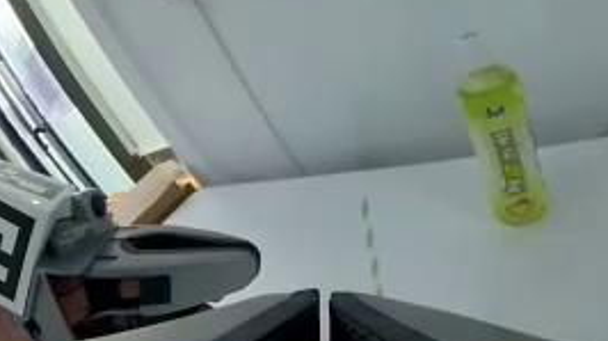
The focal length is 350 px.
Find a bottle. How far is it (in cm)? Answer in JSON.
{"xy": [492, 92], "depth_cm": 28.7}
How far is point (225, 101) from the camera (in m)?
0.765
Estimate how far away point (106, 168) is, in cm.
179.8
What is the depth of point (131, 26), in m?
0.734
